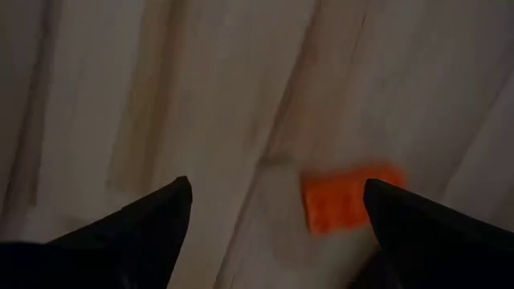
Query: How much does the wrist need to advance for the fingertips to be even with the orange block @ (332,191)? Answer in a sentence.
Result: The forward offset of the orange block @ (332,191) from the gripper's fingertips along the gripper's axis is 2.0 in.
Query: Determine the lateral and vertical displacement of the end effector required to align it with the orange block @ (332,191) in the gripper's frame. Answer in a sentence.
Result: In the tool frame, pointing the fingers straight at the orange block @ (332,191) calls for a shift of 1.5 in right and 1.2 in down.
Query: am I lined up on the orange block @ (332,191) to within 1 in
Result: no
